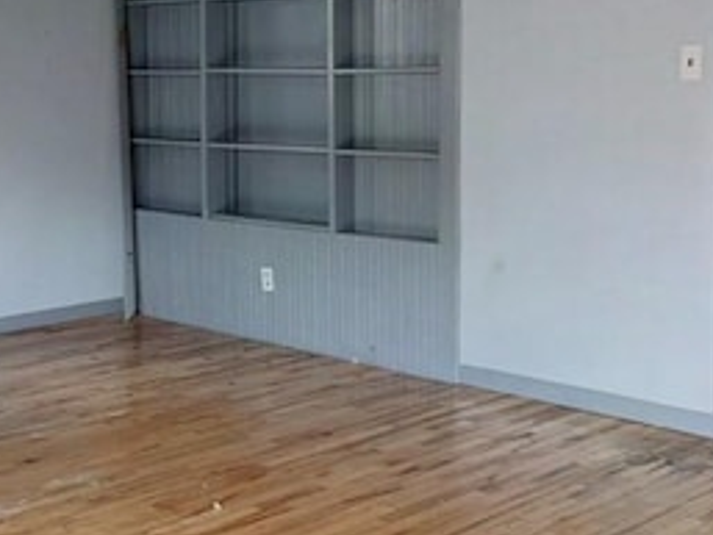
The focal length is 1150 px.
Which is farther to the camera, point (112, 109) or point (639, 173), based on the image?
point (112, 109)

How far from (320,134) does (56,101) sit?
1463 millimetres

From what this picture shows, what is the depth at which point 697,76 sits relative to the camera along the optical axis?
4117 millimetres

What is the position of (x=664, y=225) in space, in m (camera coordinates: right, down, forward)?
(1.14, -0.16, 4.30)

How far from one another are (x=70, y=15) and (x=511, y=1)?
2.61 metres

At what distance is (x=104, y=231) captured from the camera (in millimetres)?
6359

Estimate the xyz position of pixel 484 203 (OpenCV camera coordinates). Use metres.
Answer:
(0.54, -0.28, 4.86)

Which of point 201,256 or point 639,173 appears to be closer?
point 639,173

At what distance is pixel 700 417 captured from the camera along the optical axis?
429 centimetres

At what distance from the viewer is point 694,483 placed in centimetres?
382

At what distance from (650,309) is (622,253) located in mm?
232

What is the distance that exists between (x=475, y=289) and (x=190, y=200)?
2047 mm

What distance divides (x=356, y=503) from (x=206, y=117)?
2.88 m

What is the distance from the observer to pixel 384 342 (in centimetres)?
534

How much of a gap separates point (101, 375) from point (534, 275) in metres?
1.98

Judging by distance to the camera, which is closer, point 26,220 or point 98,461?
point 98,461

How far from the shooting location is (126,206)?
21.0 feet

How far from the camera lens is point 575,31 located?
14.5ft

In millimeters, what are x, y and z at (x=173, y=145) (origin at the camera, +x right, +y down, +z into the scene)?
(-1006, -675, 6246)

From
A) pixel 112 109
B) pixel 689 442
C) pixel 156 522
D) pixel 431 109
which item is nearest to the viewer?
pixel 156 522

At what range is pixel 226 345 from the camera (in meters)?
5.81

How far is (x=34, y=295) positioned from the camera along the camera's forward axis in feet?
20.0

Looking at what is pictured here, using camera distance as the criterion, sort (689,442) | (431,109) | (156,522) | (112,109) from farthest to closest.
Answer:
(112,109) > (431,109) > (689,442) > (156,522)
